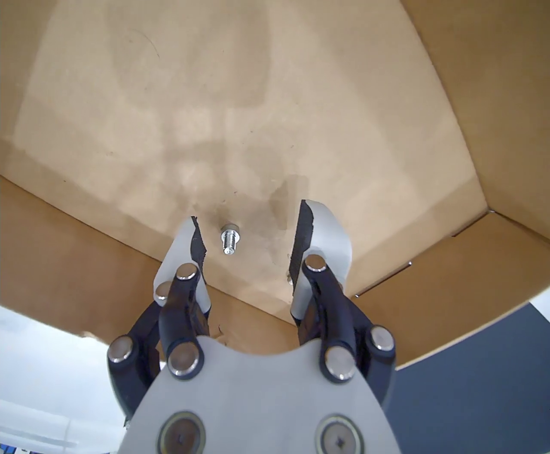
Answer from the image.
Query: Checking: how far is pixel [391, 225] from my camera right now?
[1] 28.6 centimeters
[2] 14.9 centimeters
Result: [2] 14.9 centimeters
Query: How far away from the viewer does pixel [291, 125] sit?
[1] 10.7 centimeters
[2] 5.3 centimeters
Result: [1] 10.7 centimeters
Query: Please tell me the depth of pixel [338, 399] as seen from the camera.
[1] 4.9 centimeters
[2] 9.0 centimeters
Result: [1] 4.9 centimeters
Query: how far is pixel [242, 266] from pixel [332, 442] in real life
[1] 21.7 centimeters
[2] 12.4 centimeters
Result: [2] 12.4 centimeters
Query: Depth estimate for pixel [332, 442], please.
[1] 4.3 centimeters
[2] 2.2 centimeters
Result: [1] 4.3 centimeters
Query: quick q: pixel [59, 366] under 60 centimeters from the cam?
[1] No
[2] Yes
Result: [2] Yes
